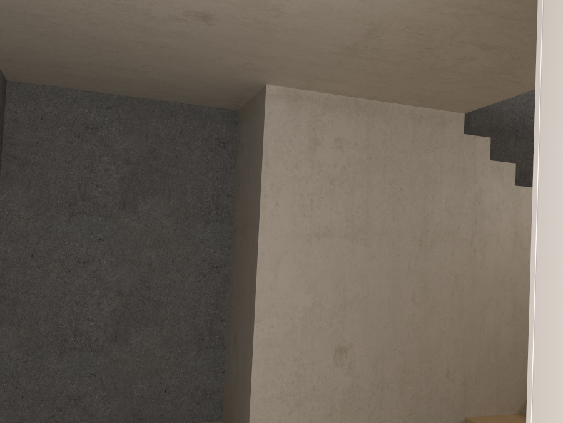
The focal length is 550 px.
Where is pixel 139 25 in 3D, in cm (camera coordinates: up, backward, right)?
(95, -287, -72)

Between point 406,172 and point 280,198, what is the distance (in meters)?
1.01

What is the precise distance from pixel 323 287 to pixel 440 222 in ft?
3.48

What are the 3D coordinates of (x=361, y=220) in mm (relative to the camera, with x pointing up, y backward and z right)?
(-68, -3966, 572)

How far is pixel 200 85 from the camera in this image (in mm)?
3898

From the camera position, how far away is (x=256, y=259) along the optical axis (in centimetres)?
374

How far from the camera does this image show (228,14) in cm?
268

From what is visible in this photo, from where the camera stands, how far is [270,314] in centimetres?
372

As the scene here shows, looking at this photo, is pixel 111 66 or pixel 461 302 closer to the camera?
pixel 111 66

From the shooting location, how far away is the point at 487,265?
4284mm

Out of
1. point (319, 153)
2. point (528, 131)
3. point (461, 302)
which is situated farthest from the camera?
point (528, 131)

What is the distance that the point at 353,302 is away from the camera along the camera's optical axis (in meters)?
3.92

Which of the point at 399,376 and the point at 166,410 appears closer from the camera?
the point at 399,376

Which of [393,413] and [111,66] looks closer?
[111,66]

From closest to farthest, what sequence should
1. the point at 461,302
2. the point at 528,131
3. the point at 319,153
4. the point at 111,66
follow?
the point at 111,66 → the point at 319,153 → the point at 461,302 → the point at 528,131

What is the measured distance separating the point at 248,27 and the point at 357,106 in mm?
1387

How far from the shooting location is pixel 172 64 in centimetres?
348

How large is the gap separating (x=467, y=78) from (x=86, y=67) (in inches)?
95.5

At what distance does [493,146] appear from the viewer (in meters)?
5.32

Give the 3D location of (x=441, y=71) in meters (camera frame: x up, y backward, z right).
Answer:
(0.84, -3.34, 0.96)

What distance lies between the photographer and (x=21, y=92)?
406 centimetres

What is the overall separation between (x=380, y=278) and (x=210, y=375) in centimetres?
156

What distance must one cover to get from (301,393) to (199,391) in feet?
3.24
